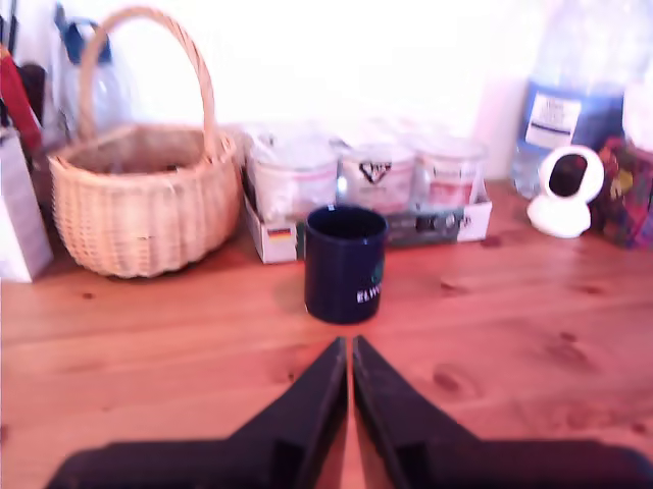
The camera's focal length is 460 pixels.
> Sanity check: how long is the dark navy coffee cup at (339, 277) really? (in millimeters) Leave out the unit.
120
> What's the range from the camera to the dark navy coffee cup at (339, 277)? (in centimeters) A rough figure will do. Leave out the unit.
43
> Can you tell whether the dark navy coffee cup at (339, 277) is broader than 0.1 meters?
no
